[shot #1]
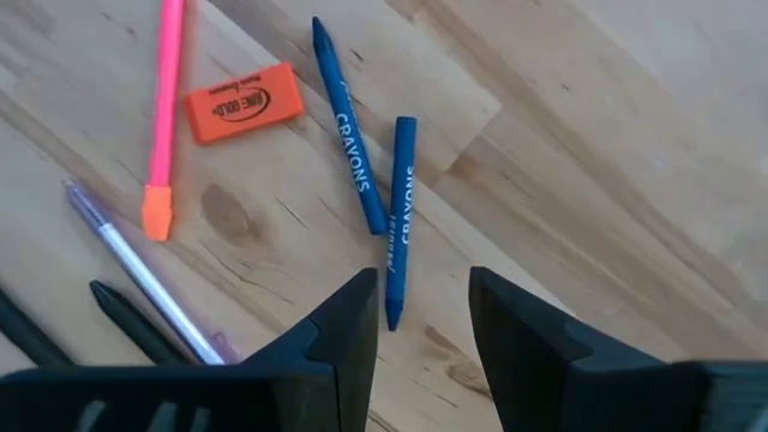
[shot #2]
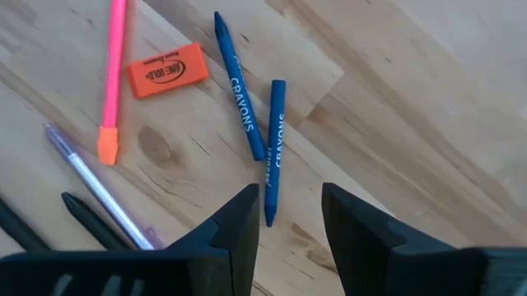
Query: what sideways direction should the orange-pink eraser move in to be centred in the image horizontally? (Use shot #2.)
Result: right
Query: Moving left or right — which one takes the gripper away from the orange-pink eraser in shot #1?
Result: right
